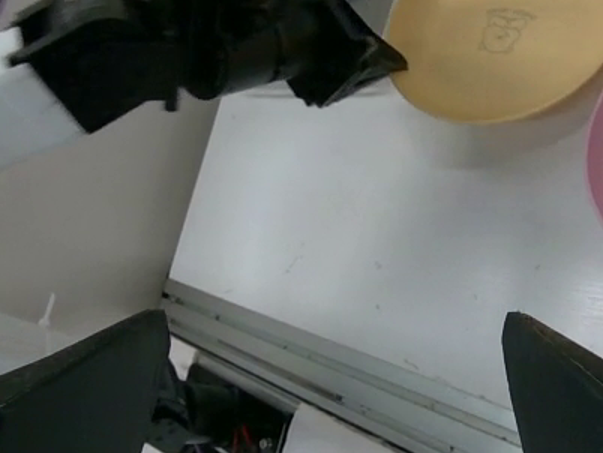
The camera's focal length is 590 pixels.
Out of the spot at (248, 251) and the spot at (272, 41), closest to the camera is the spot at (272, 41).
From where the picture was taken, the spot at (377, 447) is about 19.3 inches away.
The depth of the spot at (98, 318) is 33.6 inches.
